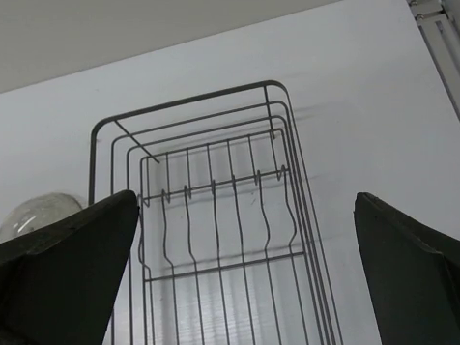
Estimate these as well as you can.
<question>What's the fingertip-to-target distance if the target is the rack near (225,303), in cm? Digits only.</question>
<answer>36.2</answer>
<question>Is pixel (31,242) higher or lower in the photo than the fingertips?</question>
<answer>lower</answer>
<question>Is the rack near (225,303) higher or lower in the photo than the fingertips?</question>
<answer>lower</answer>
